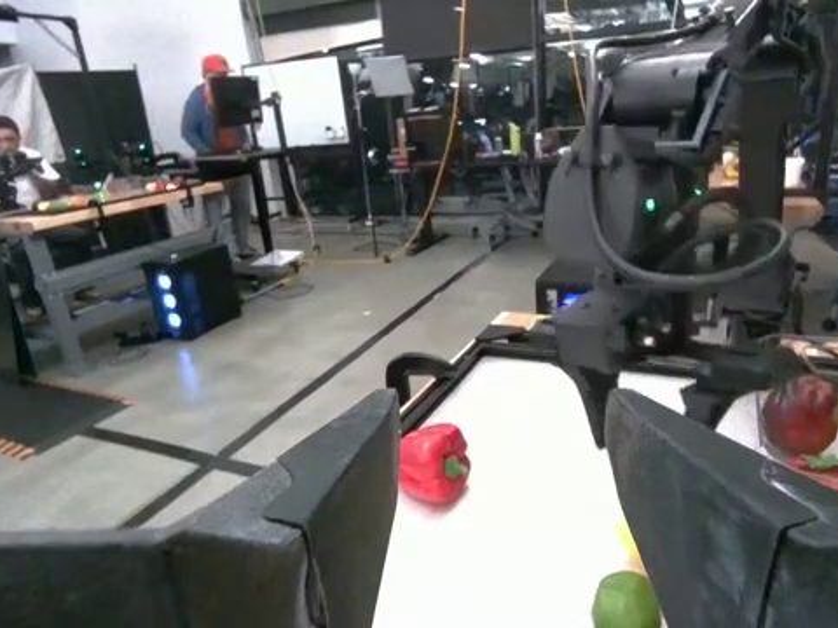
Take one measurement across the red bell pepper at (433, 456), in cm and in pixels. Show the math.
True span: about 7.0 cm
Endpoints: (433, 426), (433, 503)
Span in pixels = 503 - 426 = 77 px
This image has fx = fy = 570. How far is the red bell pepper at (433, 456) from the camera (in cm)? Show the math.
Depth = focal length * true span / span in pixels = 570 * 7.0 / 77 = 51.8 cm
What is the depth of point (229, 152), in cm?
367.2
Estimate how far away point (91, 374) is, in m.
2.90
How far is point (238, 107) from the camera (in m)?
3.53
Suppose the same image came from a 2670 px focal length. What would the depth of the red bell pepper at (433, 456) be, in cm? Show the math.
Depth = focal length * true span / span in pixels = 2670 * 7.0 / 77 = 242.7 cm
